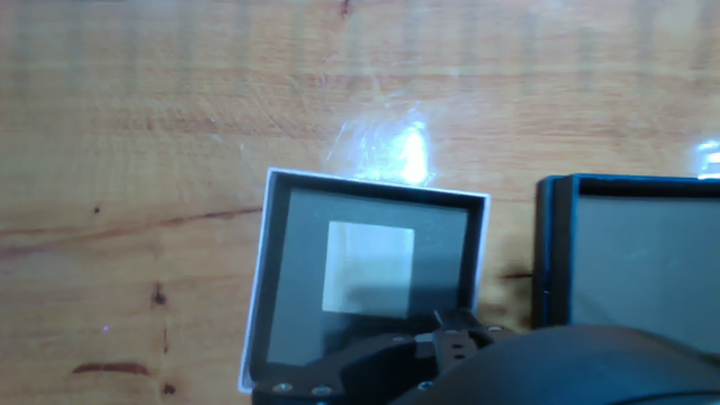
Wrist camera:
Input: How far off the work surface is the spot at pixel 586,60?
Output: 0 mm.
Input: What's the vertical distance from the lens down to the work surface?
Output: 404 mm.
